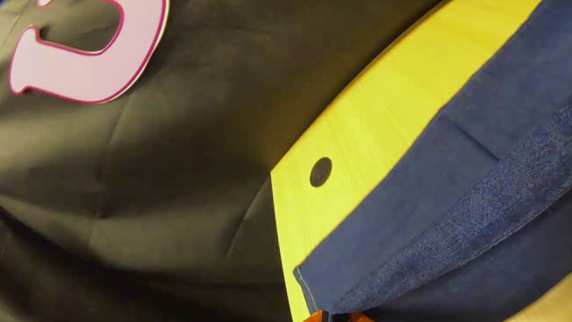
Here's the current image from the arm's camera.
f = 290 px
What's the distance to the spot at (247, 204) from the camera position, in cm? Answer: 57.8 centimetres.
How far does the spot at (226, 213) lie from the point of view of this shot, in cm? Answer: 58.7 centimetres.
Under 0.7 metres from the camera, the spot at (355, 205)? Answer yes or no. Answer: Yes.
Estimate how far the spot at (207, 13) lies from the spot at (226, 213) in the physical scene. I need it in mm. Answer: 441 millimetres.
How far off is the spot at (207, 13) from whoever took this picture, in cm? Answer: 33.1 centimetres.
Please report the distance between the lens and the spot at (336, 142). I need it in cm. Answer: 40.5 centimetres.
